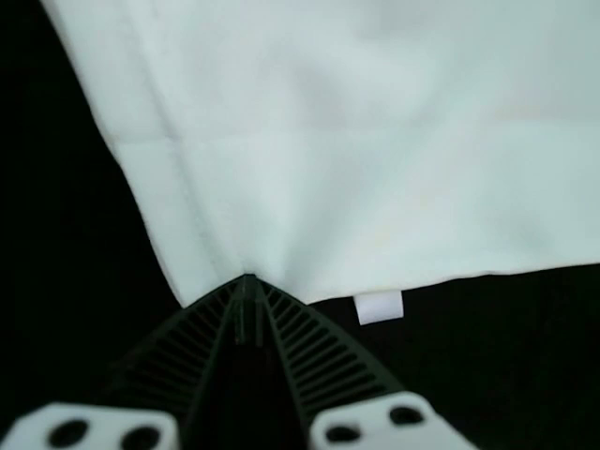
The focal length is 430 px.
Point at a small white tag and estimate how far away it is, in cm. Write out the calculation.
Position in the image: (380, 306)
Edges: (356, 310), (402, 301)
Span in the image = √((402 − 356)² + (310 − 301)²) = 47 px
Real span ≈ 1.7 cm
Depth = focal length × real span ÷ span in the image = 430 × 1.7 ÷ 47 = 15.6 cm
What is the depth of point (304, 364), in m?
0.100
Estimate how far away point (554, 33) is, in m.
0.153
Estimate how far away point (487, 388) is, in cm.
16.5
